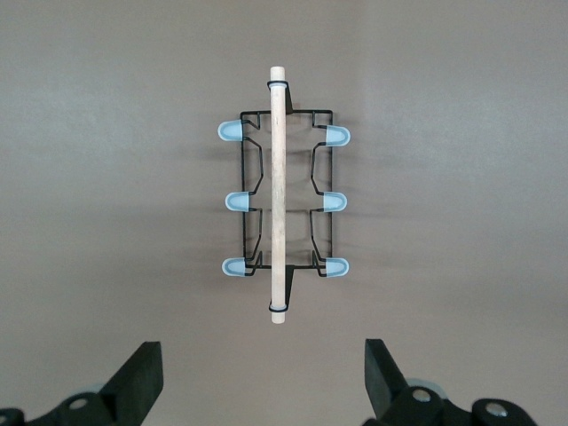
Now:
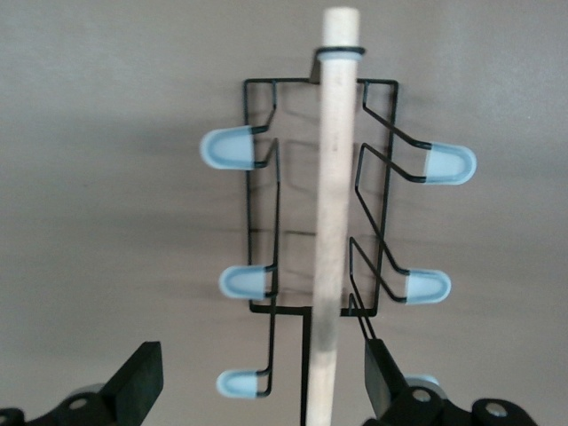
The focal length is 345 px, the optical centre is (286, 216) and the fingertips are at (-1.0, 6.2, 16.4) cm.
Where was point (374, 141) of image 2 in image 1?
[322, 147]
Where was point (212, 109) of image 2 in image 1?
[221, 131]
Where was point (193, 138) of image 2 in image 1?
[208, 149]
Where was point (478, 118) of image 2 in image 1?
[385, 132]
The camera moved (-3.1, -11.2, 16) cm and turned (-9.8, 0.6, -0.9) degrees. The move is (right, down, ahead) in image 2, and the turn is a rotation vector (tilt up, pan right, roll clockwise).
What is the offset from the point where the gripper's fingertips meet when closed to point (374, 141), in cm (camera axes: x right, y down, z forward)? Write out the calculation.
Same point in image 1: (322, 147)
Lens distortion: small
Without the rotation = (322, 147) rotated by (9.8, -0.6, 0.9) degrees = (322, 84)
Disparity in y = 84 - 141 = -57 px
Pixels from centre = 84 - 216 = -132 px
Depth = (focal length * move down - pixels from centre * move ahead) / disparity = (345 * (-11.2) - (-132) * 16) / (-57) = (-3864 - (-2112)) / (-57) = -1752 / (-57) = 30.7 cm
Right of the camera = (x - centre x) * depth / focal length = (374 - 286) * 30.7 / 345 = 7.8 cm
Down from the camera = (y - centre y) * depth / focal length = (141 - 216) * 30.7 / 345 = -6.7 cm
Offset = (right, down, depth) - fingertips = (7.8, -6.7, 30.7) - (-1.0, 6.2, 16.4) = (8.8, -12.9, 14.3) cm
Between the fingers? no
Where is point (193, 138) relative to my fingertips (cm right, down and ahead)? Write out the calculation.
Same point in image 1: (208, 149)
Lens distortion: small
Without the rotation = (208, 149) rotated by (9.8, -0.6, 0.9) degrees = (202, 83)
Disparity in y = 83 - 138 = -55 px
Pixels from centre = 83 - 216 = -133 px
Depth = (focal length * move down - pixels from centre * move ahead) / disparity = (345 * (-11.2) - (-133) * 16) / (-55) = (-3864 - (-2128)) / (-55) = -1736 / (-55) = 31.6 cm
Right of the camera = (x - centre x) * depth / focal length = (193 - 286) * 31.6 / 345 = -8.5 cm
Down from the camera = (y - centre y) * depth / focal length = (138 - 216) * 31.6 / 345 = -7.1 cm
Offset = (right, down, depth) - fingertips = (-8.5, -7.1, 31.6) - (-1.0, 6.2, 16.4) = (-7.5, -13.3, 15.2) cm
Between the fingers? no
